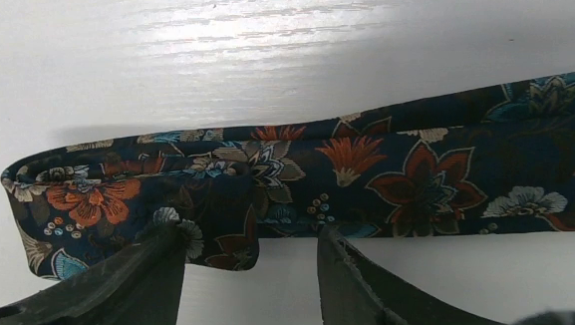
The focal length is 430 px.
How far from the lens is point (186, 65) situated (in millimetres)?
160

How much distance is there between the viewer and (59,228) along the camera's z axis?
136mm

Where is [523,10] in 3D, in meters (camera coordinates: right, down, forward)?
(0.075, -0.048, 0.143)

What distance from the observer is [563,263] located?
159 mm

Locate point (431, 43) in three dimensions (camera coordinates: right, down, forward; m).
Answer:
(0.048, -0.039, 0.149)

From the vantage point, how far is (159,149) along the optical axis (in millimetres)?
151

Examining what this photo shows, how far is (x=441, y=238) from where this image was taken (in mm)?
163

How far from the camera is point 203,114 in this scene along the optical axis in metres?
0.163

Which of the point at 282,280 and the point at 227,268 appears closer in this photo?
the point at 227,268

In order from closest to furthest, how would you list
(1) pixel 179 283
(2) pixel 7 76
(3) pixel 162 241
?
1. (3) pixel 162 241
2. (1) pixel 179 283
3. (2) pixel 7 76

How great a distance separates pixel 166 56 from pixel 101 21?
0.093 ft

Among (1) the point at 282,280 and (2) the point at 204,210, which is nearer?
(2) the point at 204,210

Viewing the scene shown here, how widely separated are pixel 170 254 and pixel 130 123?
0.213 ft

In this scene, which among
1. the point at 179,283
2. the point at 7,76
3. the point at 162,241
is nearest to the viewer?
the point at 162,241

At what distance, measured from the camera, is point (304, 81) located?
0.156 metres

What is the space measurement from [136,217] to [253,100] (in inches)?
2.36

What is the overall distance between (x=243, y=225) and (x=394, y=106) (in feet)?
0.216

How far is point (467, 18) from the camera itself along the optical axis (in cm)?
14.6

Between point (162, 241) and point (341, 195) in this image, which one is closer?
point (162, 241)

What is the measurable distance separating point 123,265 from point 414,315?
66mm

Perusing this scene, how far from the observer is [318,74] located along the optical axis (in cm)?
15.5

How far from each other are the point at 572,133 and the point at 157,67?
0.140 m

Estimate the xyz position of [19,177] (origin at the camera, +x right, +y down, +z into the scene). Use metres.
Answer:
(-0.092, 0.005, 0.142)
